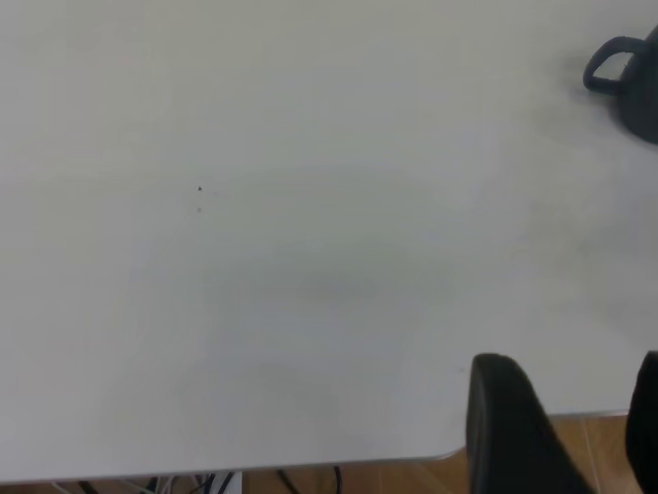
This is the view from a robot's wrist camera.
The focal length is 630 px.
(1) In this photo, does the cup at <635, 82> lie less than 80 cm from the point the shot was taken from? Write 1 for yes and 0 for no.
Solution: 1
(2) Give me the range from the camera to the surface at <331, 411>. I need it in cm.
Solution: 47.1
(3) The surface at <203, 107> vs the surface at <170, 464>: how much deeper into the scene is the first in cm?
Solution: 13.4
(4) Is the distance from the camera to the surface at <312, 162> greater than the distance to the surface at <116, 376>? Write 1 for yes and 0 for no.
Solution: 1
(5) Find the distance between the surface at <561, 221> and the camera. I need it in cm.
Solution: 53.5
